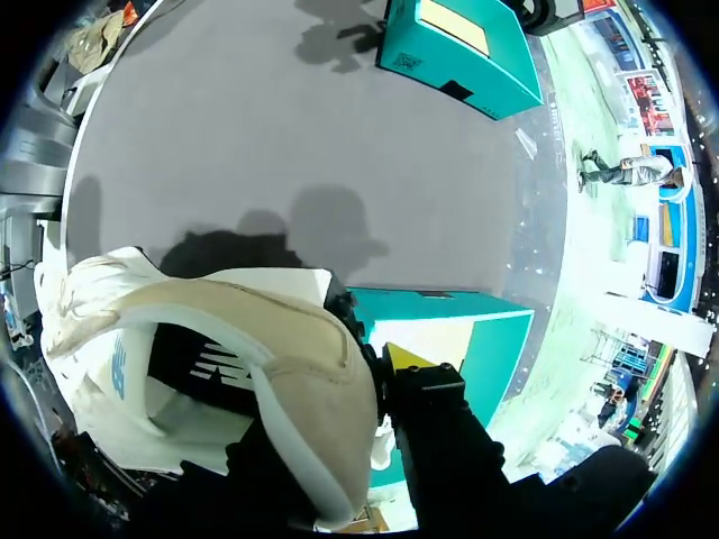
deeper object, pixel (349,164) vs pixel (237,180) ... pixel (349,164)
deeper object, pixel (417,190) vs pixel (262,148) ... pixel (417,190)
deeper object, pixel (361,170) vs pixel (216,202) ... pixel (361,170)
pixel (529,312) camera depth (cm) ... 32
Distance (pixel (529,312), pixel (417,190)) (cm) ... 28
